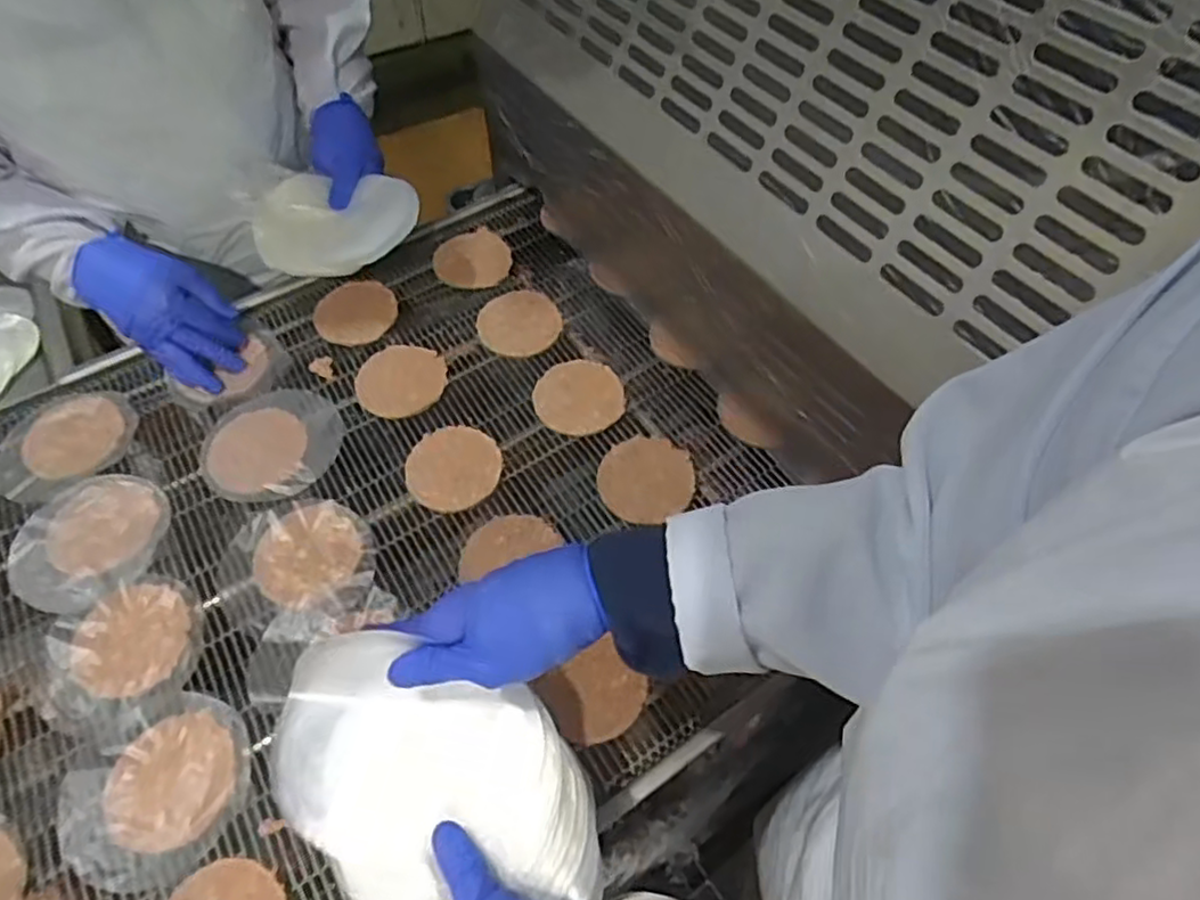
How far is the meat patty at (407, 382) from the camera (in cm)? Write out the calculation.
Opposite edges: (354, 382), (447, 382)
Physical size ≈ 9.1 cm
Size in pixels = 447 - 354 = 93 px
Focal length ≈ 750 px
Distance = focal length · physical size / size in pixels = 750 · 9.1 / 93 = 73.4 cm
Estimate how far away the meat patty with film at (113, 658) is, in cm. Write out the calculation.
Opposite edges: (42, 652), (198, 652)
Physical size ≈ 12.2 cm
Size in pixels = 198 - 42 = 156 px
Distance = focal length · physical size / size in pixels = 750 · 12.2 / 156 = 58.7 cm
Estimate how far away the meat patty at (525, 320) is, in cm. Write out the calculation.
Opposite edges: (475, 323), (563, 323)
Physical size ≈ 9.1 cm
Size in pixels = 563 - 475 = 88 px
Distance = focal length · physical size / size in pixels = 750 · 9.1 / 88 = 77.6 cm
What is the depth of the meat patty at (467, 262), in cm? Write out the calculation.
Opposite edges: (432, 259), (512, 259)
Physical size ≈ 8.9 cm
Size in pixels = 512 - 432 = 80 px
Distance = focal length · physical size / size in pixels = 750 · 8.9 / 80 = 83.4 cm
